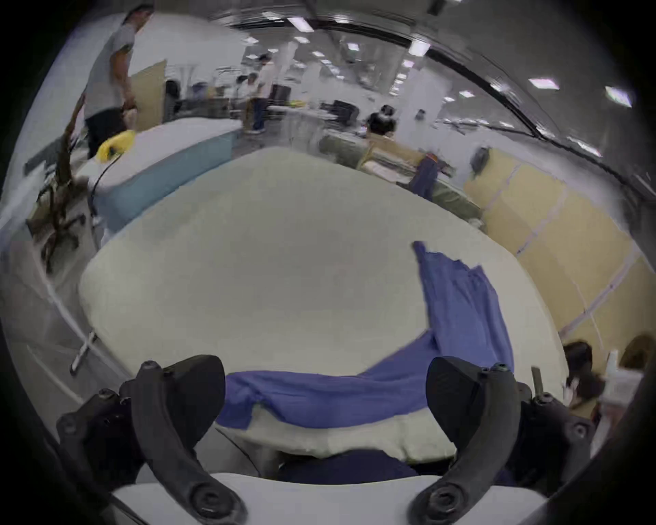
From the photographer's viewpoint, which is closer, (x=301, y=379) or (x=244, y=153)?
(x=301, y=379)

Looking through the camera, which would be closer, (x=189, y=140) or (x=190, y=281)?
(x=190, y=281)

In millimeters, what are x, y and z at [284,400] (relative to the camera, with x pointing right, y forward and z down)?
(-65, 237, 203)

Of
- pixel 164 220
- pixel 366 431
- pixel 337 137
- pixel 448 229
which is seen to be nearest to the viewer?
pixel 366 431

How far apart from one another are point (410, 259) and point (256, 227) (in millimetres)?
460

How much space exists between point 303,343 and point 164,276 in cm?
31.7

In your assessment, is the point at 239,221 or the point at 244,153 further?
the point at 244,153

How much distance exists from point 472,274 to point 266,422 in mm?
747

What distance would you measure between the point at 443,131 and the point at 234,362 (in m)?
8.041

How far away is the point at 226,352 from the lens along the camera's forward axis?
0.263 meters

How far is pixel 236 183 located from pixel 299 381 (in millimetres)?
662

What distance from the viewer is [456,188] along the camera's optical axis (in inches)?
81.74

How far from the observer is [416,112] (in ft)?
14.777

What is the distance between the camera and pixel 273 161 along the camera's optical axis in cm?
86.1

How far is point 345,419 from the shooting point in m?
0.237

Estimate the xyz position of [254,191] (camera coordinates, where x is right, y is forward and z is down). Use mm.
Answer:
(-253, 608, -248)

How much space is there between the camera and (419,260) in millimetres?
576

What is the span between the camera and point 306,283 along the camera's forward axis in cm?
40.4

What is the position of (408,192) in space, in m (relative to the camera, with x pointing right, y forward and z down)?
(0.503, 1.097, -0.445)

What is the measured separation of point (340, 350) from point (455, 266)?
1.755 feet

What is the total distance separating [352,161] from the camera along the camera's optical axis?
190.9 centimetres

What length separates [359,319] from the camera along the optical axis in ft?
1.232

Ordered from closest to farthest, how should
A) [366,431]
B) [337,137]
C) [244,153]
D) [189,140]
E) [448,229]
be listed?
1. [366,431]
2. [189,140]
3. [448,229]
4. [337,137]
5. [244,153]
